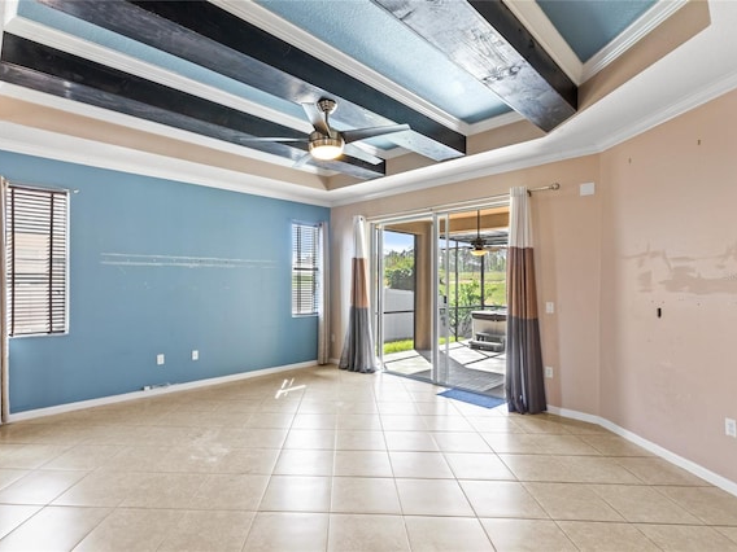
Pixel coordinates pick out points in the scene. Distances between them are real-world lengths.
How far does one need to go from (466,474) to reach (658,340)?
1963mm

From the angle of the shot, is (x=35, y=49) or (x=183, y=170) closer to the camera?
(x=35, y=49)

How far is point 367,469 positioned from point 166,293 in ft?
10.9

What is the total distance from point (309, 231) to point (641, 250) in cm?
439

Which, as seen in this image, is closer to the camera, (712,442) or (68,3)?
(68,3)

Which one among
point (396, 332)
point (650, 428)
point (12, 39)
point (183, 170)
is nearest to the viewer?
point (12, 39)

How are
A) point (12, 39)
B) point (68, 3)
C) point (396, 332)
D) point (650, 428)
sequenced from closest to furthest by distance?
point (68, 3) → point (12, 39) → point (650, 428) → point (396, 332)

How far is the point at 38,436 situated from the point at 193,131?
3.09 m

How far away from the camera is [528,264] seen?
13.6ft

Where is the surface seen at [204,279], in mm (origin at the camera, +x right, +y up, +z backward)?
(-2208, -43, -4914)

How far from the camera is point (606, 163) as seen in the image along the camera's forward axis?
3720 mm

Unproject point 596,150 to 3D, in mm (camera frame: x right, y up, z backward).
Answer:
(2253, 1246, -3810)

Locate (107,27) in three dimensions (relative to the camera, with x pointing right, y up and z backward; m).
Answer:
(-1.46, 1.39, -2.02)

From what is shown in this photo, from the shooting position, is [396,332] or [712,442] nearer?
[712,442]

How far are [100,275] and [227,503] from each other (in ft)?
10.2

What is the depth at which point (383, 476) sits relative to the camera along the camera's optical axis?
2690mm

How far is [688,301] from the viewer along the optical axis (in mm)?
2933

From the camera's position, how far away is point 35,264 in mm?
3658

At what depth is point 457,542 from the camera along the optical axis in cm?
203

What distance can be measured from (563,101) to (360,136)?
1610 millimetres

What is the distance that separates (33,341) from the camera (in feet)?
11.9

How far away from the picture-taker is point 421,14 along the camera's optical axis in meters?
2.00

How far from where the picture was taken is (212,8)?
209 centimetres
